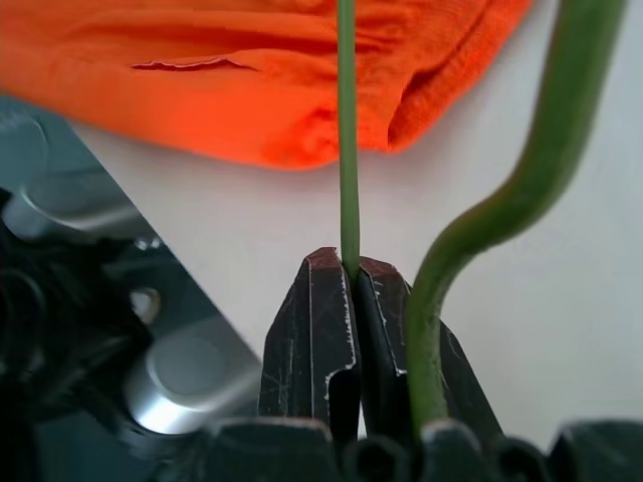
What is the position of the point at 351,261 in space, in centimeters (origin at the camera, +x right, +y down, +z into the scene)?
(0.7, 0.5, 8.0)

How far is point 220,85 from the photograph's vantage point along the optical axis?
19.8 centimetres

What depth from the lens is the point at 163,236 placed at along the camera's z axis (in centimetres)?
24.1

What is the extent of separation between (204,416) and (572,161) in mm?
330

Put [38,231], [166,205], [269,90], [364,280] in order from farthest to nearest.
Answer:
1. [38,231]
2. [166,205]
3. [269,90]
4. [364,280]

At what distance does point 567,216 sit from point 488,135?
0.06m

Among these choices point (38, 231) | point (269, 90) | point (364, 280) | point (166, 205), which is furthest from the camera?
point (38, 231)

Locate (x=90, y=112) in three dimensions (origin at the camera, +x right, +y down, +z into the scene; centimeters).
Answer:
(-13.0, -7.3, 22.8)

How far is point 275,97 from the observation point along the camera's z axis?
0.19 metres

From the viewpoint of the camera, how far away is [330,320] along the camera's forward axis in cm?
6.4

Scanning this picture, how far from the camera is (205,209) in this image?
23.6cm

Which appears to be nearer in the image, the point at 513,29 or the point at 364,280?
the point at 364,280

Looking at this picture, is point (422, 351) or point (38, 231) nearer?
point (422, 351)

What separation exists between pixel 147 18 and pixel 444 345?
0.27 m

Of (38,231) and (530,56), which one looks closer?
(530,56)

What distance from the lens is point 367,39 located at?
0.21 metres

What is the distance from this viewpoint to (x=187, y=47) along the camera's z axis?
9.28 inches

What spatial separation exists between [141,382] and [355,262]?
0.31 m

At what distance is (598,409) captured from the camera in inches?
6.89

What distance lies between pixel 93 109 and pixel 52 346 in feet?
0.70

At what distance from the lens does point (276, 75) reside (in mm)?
194

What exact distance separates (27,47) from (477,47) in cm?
27.2

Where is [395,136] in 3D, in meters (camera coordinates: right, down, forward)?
(0.038, -0.049, 0.191)
